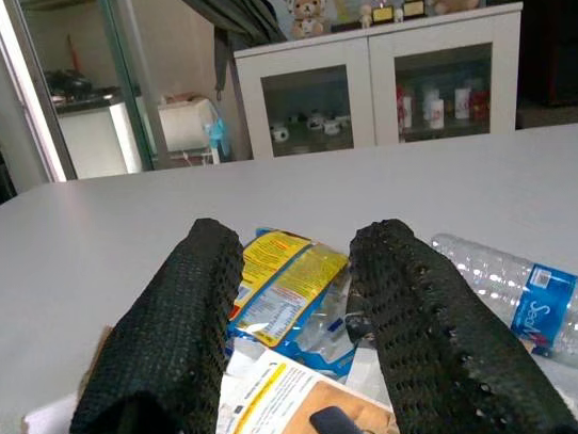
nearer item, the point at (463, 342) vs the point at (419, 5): point at (463, 342)
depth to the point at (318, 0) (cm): 122.1
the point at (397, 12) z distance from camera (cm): 121.9
